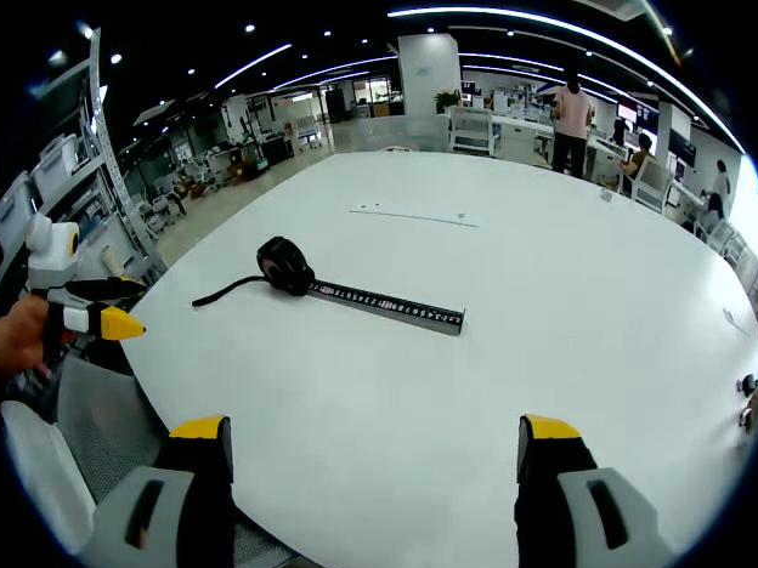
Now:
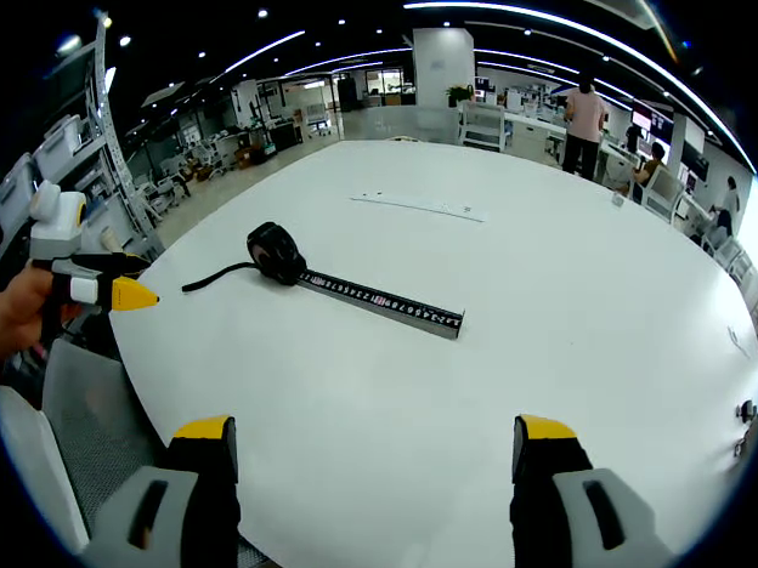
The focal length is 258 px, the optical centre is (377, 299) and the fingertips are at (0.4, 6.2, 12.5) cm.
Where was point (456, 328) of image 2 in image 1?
[459, 325]
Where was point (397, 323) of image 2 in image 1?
[404, 325]
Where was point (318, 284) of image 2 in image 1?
[328, 293]
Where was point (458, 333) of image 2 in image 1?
[460, 330]
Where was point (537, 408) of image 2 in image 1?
[540, 408]
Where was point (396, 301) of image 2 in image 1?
[402, 304]
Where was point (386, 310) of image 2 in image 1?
[393, 313]
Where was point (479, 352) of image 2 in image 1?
[480, 351]
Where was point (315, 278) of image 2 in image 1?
[324, 288]
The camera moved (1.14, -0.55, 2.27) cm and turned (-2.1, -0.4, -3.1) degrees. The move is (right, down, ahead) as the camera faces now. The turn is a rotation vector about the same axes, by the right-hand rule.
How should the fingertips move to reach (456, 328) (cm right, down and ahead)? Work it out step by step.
Same point in image 1: (459, 325)
Lens distortion: small
With the camera's turn undone = (459, 325) rotated by (2.1, 0.4, 3.1) degrees = (459, 320)
Parallax in y = 320 - 328 = -8 px, too small to triangulate
Estimated depth ≈ 27.1 cm
Right of the camera ≈ 8.7 cm
Down from the camera ≈ 3.1 cm
From the fingertips = (right, down, depth) - fingertips = (8.7, 3.1, 27.1) - (0.4, 6.2, 12.5) = (8.3, -3.1, 14.6) cm
Would the fingertips close on that exact spot? no
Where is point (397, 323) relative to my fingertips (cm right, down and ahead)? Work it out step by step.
Same point in image 1: (404, 325)
Lens distortion: small
With the camera's turn undone = (404, 325) rotated by (2.1, 0.4, 3.1) degrees = (405, 317)
Parallax in x = 405 - 397 = 8 px, too small to triangulate
Estimated depth ≈ 30.1 cm
Right of the camera = (x - centre x) × depth / focal length = (397 - 377) × 30.1 / 258 = 2.3 cm
Down from the camera = (y - centre y) × depth / focal length = (323 - 299) × 30.1 / 258 = 2.8 cm
From the fingertips = (right, down, depth) - fingertips = (2.3, 2.8, 30.1) - (0.4, 6.2, 12.5) = (1.9, -3.4, 17.6) cm
Would the fingertips close on that exact spot? no
